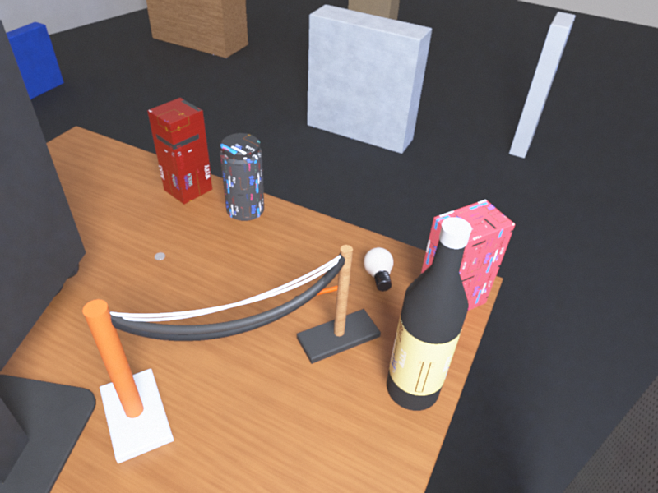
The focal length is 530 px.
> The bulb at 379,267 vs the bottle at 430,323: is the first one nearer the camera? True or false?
false
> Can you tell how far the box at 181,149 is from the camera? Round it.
approximately 96 cm
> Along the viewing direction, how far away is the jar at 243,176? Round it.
approximately 93 cm
